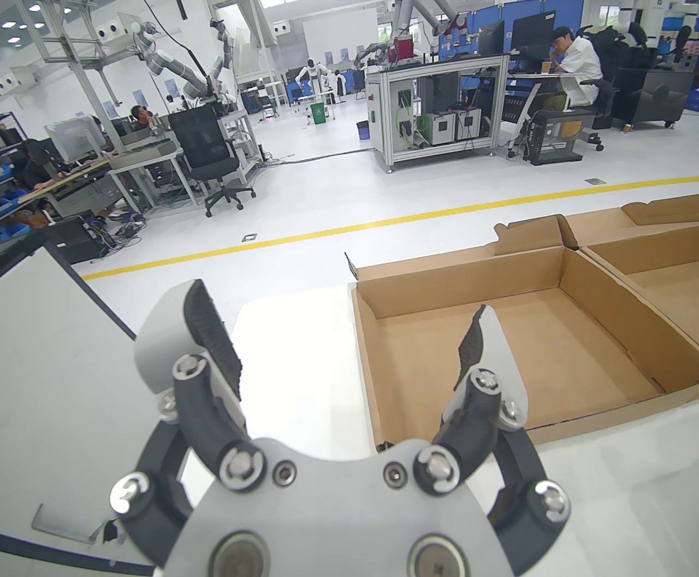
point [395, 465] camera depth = 6.0 centimetres
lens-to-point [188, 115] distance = 265.6 centimetres
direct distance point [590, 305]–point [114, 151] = 492.4 centimetres
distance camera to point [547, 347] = 31.7 centimetres
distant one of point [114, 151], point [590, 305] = point [114, 151]
